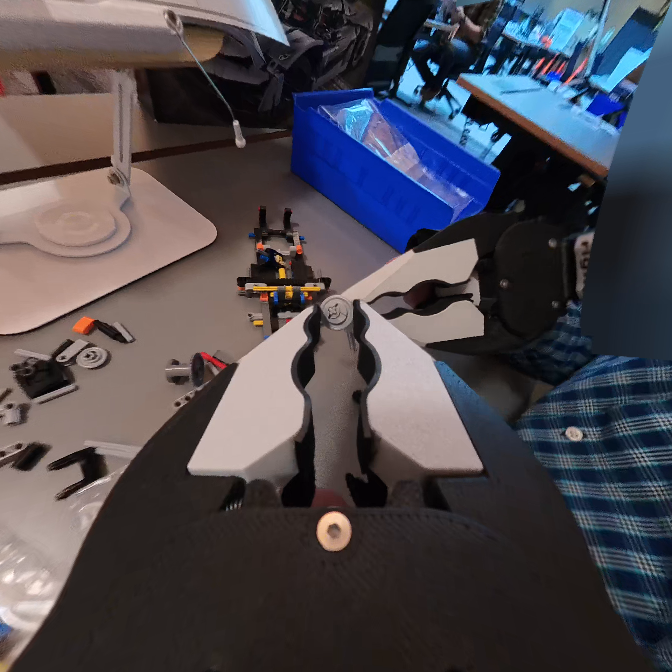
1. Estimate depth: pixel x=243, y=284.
About 30.2 centimeters
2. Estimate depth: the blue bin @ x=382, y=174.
About 37.5 centimeters
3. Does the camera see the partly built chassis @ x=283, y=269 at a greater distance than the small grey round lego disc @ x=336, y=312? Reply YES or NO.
YES
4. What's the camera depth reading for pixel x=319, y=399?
About 27.1 centimeters
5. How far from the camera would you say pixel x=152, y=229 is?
About 31.9 centimeters
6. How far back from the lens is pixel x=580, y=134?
About 134.0 centimeters
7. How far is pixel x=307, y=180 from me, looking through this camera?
About 46.7 centimeters
